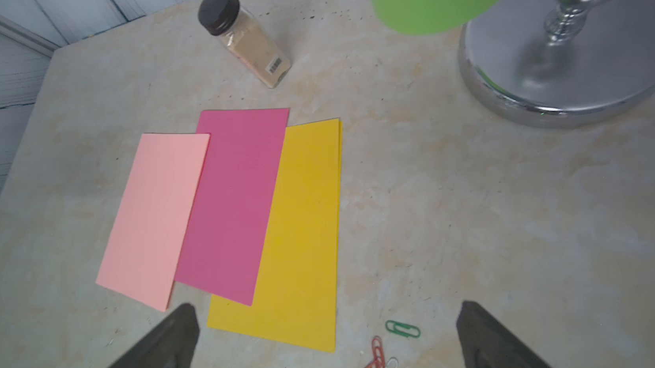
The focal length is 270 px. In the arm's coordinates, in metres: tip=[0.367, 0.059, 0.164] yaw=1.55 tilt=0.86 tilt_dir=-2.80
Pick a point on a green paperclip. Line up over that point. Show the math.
Green paperclip: at (406, 330)
Where the gripper would land: (398, 276)
Error right in the picture ≈ 0.003 m
Error up in the picture ≈ -0.038 m
Picture right, in the arm's axes = (cos(yaw), sin(yaw)) = (cos(1.55), sin(1.55)) = (0.021, 1.000)
Picture up, in the arm's axes = (-sin(yaw), cos(yaw)) = (-1.000, 0.021)
Move = error right × picture right + error up × picture up = 0.003 × (0.021, 1.000) + (-0.038) × (-1.000, 0.021) = (0.038, 0.002) m
New position = tip + move = (0.367, 0.059) + (0.038, 0.002) = (0.405, 0.061) m
Distance to move = √(0.038² + 0.002²) = 0.038 m
Lined up before the move (within 0.02 m)? 0.038 ≥ 0.02, so no
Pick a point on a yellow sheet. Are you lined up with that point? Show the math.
Yellow sheet: at (290, 314)
Where the gripper would land: (398, 276)
Error right in the picture ≈ -0.105 m
Error up in the picture ≈ -0.034 m
Picture right, in the arm's axes = (cos(yaw), sin(yaw)) = (cos(1.55), sin(1.55)) = (0.021, 1.000)
Picture up, in the arm's axes = (-sin(yaw), cos(yaw)) = (-1.000, 0.021)
Move = error right × picture right + error up × picture up = -0.105 × (0.021, 1.000) + (-0.034) × (-1.000, 0.021) = (0.032, -0.106) m
New position = tip + move = (0.367, 0.059) + (0.032, -0.106) = (0.399, -0.047) m
Distance to move = √(0.032² + (-0.106)²) = 0.111 m
Lined up (within 0.02 m)? 0.111 ≥ 0.02, so no
